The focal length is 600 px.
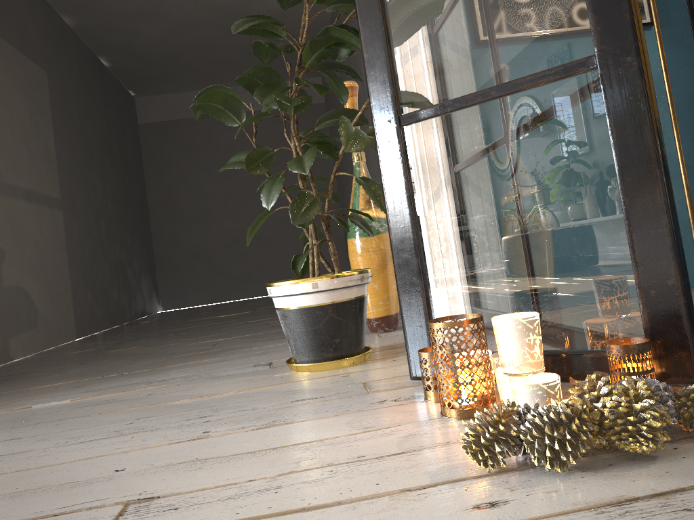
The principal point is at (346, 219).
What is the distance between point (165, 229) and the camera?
27.1 ft

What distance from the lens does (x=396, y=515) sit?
30.5 inches

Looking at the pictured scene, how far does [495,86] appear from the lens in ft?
4.42

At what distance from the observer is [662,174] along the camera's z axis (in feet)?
3.74

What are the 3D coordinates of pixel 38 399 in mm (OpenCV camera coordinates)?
(-1081, 634, 2100)

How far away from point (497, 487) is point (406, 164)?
85cm

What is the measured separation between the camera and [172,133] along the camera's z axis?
27.5 ft

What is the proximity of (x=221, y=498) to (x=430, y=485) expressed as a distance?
0.32 m

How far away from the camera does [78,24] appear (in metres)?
5.88

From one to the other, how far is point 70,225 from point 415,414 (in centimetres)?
469

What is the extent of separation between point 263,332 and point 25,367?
4.32 ft

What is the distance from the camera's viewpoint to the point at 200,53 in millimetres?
7090

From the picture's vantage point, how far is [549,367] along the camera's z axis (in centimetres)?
129

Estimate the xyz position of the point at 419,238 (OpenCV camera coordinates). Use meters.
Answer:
(0.18, 0.05, 1.49)

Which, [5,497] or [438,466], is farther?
[5,497]

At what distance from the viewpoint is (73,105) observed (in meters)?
5.68

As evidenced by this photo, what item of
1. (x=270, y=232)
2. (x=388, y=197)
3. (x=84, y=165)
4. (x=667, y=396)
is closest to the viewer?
(x=667, y=396)

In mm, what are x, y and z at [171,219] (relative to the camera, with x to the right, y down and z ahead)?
(-2423, 0, 8294)

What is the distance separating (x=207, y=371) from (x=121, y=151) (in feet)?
18.6

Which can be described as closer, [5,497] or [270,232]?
[5,497]

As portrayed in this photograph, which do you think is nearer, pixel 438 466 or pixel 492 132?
pixel 438 466

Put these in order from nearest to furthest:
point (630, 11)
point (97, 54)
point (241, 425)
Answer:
point (630, 11) < point (241, 425) < point (97, 54)

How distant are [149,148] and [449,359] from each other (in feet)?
25.6
